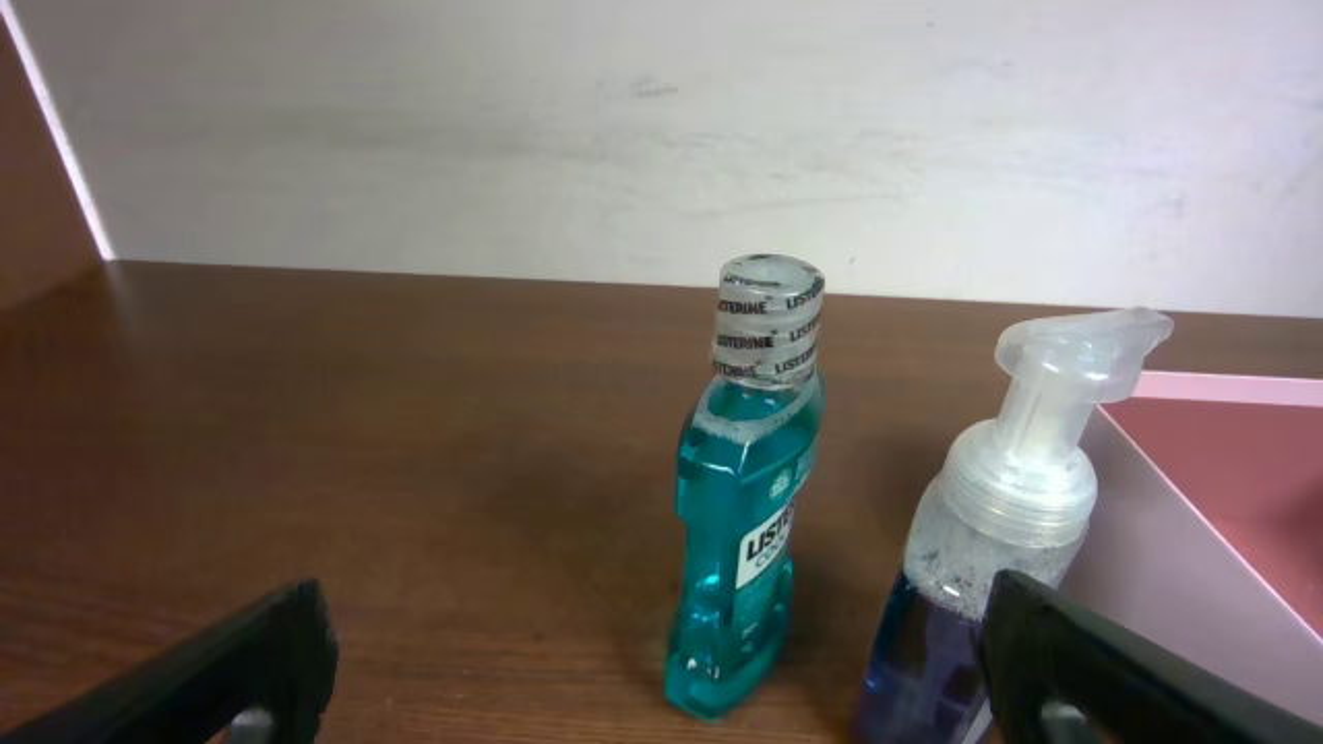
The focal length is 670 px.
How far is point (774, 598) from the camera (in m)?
0.26
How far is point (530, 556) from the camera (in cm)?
33.0
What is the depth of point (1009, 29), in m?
0.51
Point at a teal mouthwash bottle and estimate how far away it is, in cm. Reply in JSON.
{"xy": [751, 426], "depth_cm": 20.0}
